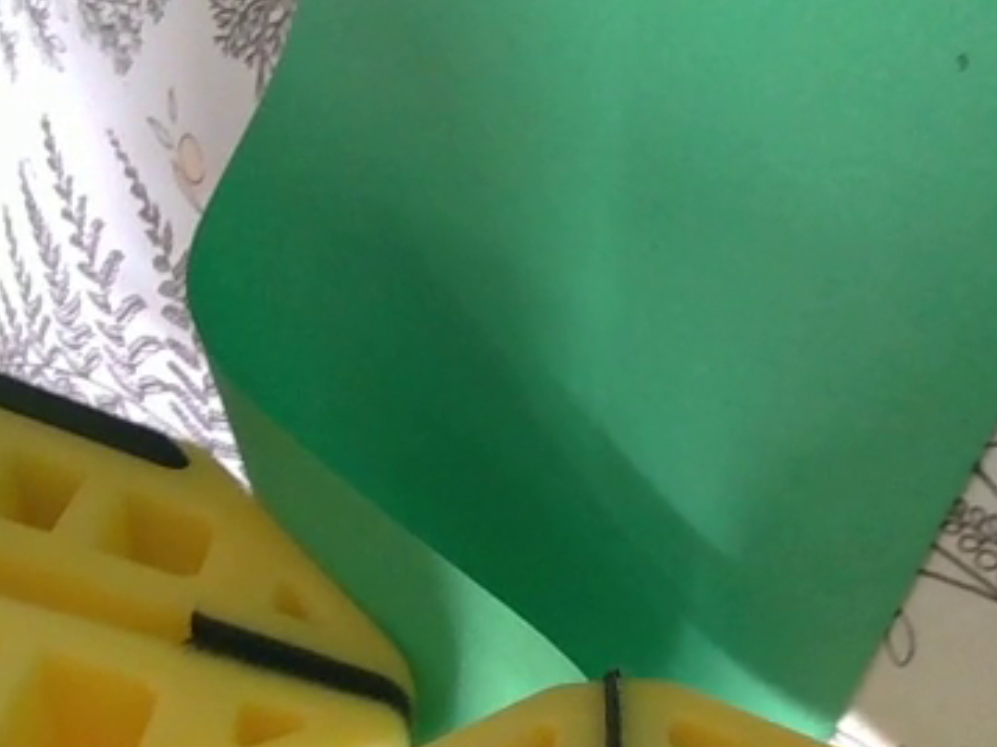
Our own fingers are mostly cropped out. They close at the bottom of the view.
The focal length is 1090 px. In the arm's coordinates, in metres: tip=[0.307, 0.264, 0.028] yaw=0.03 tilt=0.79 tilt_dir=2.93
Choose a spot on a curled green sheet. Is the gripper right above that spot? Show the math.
Curled green sheet: at (815, 73)
Where the gripper would land: (733, 654)
Error right in the image ~ 0.009 m
Error up in the image ~ 0.055 m
Image right, in the arm's axes = (cos(yaw), sin(yaw)) = (cos(0.03), sin(0.03)) = (1.000, 0.030)
Image up, in the arm's axes = (-sin(yaw), cos(yaw)) = (-0.030, 1.000)
Move = error right * image right + error up * image up = 0.009 * (1.000, 0.030) + 0.055 * (-0.030, 1.000) = (0.007, 0.055) m
New position = tip + move = (0.307, 0.264) + (0.007, 0.055) = (0.314, 0.319) m
Length of the move = sqrt(0.007**2 + 0.055**2) = 0.055 m
Lined up (within 0.02 m)? 0.055 >= 0.02, so no
